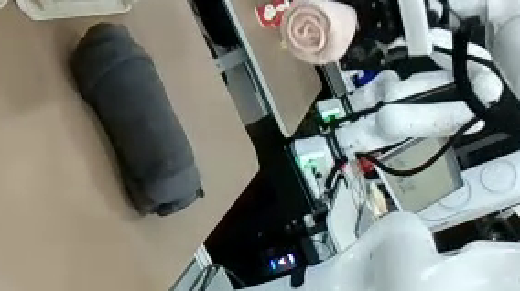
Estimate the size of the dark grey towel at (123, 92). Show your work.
True span ≈ 20.9 cm
Edges: (93, 28), (178, 209)
Apparent span = √((178 − 93)² + (209 − 28)²) = 200 px
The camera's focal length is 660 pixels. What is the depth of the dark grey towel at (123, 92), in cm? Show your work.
Distance = focal length × true span / apparent span = 660 × 20.9 / 200 = 69.0 cm
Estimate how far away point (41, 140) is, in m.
0.58
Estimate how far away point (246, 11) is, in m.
2.14
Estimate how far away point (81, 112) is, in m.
0.67
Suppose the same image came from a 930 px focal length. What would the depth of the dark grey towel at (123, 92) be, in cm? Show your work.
Distance = focal length × true span / apparent span = 930 × 20.9 / 200 = 97.2 cm
